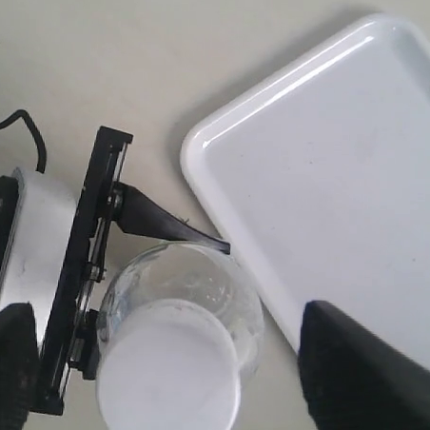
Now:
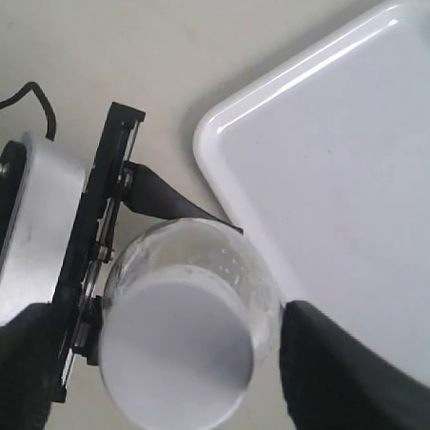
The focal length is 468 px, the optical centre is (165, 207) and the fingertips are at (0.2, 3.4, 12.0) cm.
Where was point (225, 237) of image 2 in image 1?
[213, 263]
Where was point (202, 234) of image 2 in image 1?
[190, 261]
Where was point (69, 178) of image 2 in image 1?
[60, 211]
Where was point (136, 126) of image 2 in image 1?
[124, 148]
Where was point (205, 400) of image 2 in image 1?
out of view
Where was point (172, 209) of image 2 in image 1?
[161, 227]
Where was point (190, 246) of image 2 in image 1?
[179, 273]
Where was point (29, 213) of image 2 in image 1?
[22, 246]
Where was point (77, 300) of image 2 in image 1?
[72, 317]
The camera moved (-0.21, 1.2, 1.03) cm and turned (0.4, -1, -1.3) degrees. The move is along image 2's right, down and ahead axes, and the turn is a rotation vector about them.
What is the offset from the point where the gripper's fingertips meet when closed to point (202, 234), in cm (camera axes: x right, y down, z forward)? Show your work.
Same point in image 1: (190, 261)
Lens distortion: small
Corrected for the turn = (190, 261) rotated by (-0.4, 1, 1.3) degrees = (197, 265)
Parallax in y = 265 - 234 = 31 px
Pixels from centre = 265 - 207 = 58 px
Depth = (focal length · move down - pixels from centre · move ahead) / parallax = (468 · 1.2 - 58 · 1.03) / 31 = (561.6 - 59.74) / 31 = 501.86 / 31 = 16.2 cm
Right of the camera = (x - centre x) · depth / focal length = (202 - 165) · 16.2 / 468 = 1.3 cm
Down from the camera = (y - centre y) · depth / focal length = (234 - 207) · 16.2 / 468 = 0.9 cm
From the fingertips = (right, down, depth) - fingertips = (1.3, 0.9, 16.2) - (0.2, 3.4, 12.0) = (1.1, -2.5, 4.2) cm
Between the fingers? no
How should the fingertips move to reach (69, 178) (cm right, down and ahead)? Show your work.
Same point in image 1: (60, 211)
Lens distortion: small
Corrected for the turn = (60, 211) rotated by (-0.4, 1, 1.3) degrees = (68, 212)
Parallax in y = 212 - 178 = 34 px
Pixels from centre = 212 - 207 = 5 px
Depth = (focal length · move down - pixels from centre · move ahead) / parallax = (468 · 1.2 - 5 · 1.03) / 34 = (561.6 - 5.15) / 34 = 556.45 / 34 = 16.4 cm
Right of the camera = (x - centre x) · depth / focal length = (69 - 165) · 16.4 / 468 = -3.4 cm
Down from the camera = (y - centre y) · depth / focal length = (178 - 207) · 16.4 / 468 = -1.0 cm
From the fingertips = (right, down, depth) - fingertips = (-3.4, -1.0, 16.4) - (0.2, 3.4, 12.0) = (-3.6, -4.4, 4.4) cm
Between the fingers? no
